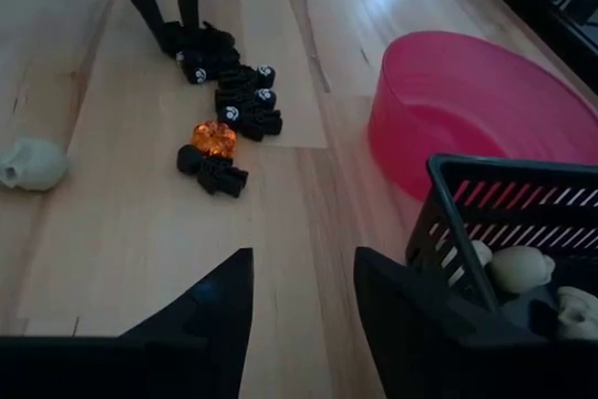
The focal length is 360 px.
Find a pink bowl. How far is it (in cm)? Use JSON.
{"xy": [470, 100], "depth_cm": 23.5}
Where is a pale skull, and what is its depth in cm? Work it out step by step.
Pixel: (29, 166)
Edge pixels: (17, 186), (22, 139)
Size in pixels = √((22 - 17)² + (186 - 139)²) = 47 px
True size ≈ 2.0 cm
Distance = focal length · true size / size in pixels = 360 · 2.0 / 47 = 15.3 cm
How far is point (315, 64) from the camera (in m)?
0.26
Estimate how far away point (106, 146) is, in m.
0.18
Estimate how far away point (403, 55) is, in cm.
21.1
